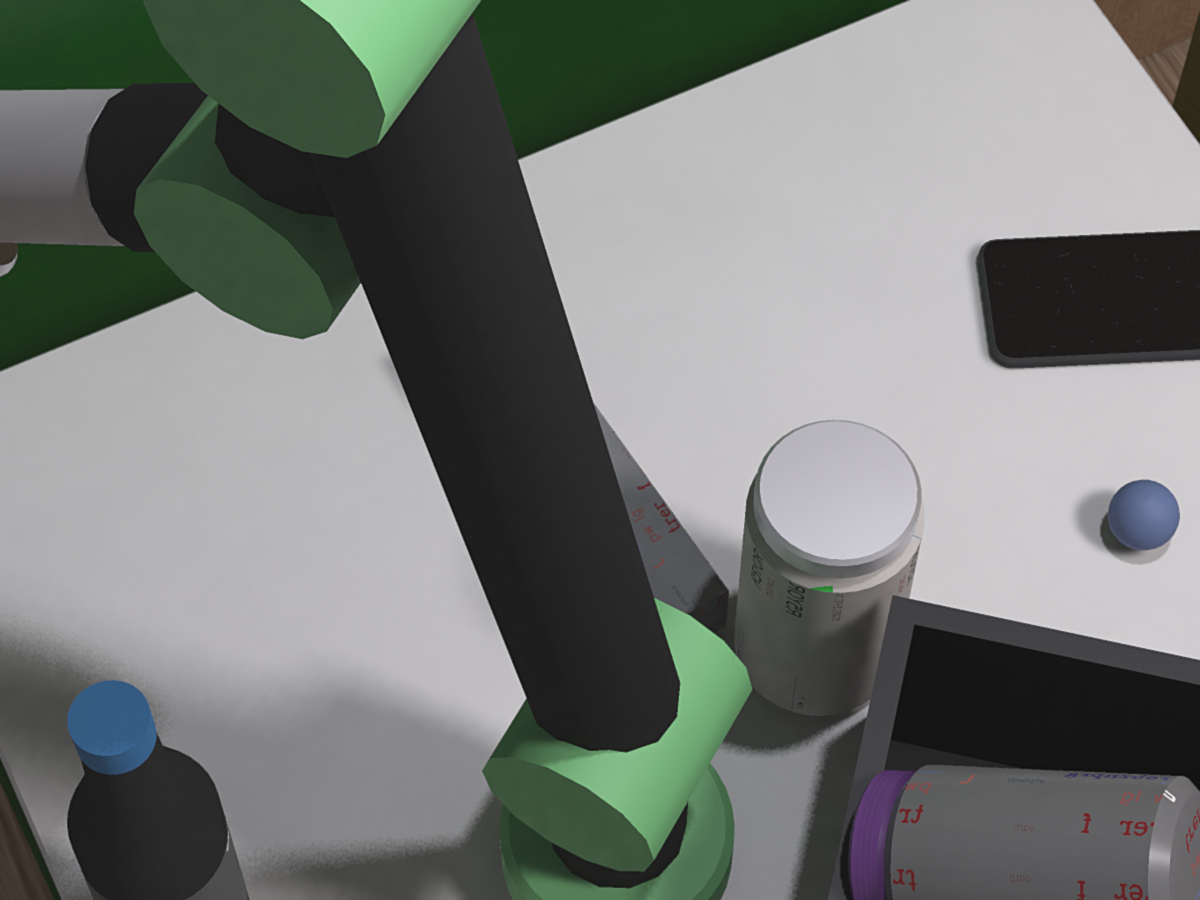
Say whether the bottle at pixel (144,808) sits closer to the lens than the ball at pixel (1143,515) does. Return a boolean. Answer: True
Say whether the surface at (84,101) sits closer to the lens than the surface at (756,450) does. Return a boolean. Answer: True
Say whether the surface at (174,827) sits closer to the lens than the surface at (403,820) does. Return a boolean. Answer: True
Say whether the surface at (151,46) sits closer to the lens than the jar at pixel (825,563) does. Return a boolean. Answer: False
